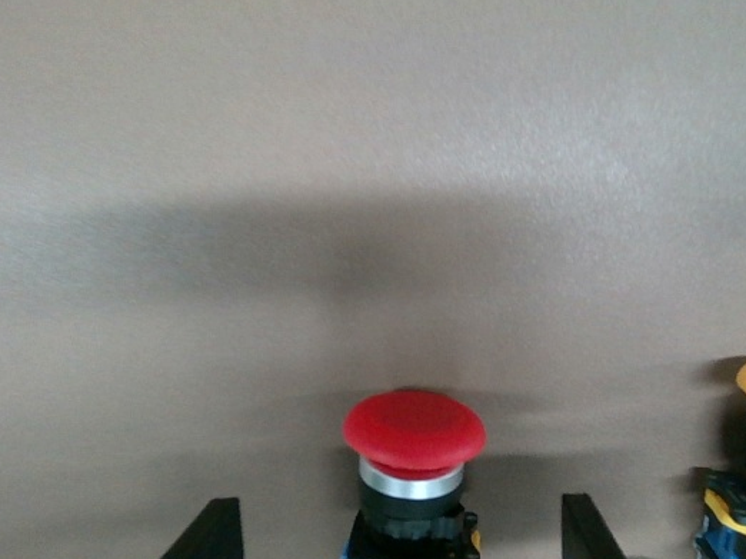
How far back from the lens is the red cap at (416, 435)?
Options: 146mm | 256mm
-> 146mm
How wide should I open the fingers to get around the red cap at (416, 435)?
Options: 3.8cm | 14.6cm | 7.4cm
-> 3.8cm
